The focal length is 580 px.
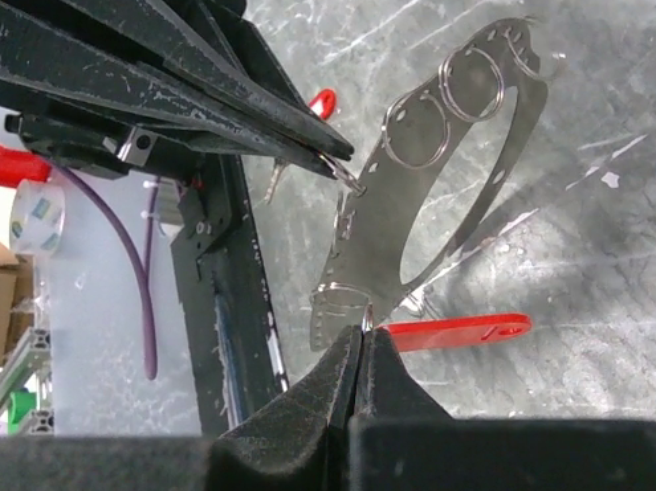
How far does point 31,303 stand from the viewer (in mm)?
912

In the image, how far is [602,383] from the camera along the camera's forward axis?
0.234 m

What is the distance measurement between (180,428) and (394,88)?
341mm

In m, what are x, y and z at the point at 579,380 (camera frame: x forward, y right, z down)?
(0.242, 0.111, 0.060)

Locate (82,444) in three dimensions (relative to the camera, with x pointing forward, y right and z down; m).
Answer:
(0.035, -0.014, 0.012)

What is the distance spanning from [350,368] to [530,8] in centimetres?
25.4

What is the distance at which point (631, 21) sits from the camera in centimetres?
24.8

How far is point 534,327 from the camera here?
263 millimetres

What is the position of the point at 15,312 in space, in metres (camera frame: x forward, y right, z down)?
(1.063, -0.545, 0.120)

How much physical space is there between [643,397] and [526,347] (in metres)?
0.058

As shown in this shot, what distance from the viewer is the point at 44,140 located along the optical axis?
1.441 ft

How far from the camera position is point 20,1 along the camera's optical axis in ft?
0.542

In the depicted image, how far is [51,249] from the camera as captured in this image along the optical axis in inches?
34.62

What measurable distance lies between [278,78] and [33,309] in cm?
82.6

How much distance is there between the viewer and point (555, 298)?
257 millimetres

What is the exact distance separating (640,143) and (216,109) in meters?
0.178

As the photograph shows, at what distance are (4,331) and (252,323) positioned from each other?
806 mm

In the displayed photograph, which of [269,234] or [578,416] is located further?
[269,234]

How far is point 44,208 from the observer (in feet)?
2.834

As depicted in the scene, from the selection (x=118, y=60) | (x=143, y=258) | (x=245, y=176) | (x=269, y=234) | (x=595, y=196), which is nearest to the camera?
(x=118, y=60)

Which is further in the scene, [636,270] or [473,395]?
[473,395]

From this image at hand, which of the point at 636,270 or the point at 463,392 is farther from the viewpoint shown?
the point at 463,392

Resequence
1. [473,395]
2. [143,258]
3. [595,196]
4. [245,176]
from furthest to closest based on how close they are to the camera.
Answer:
[143,258]
[245,176]
[473,395]
[595,196]
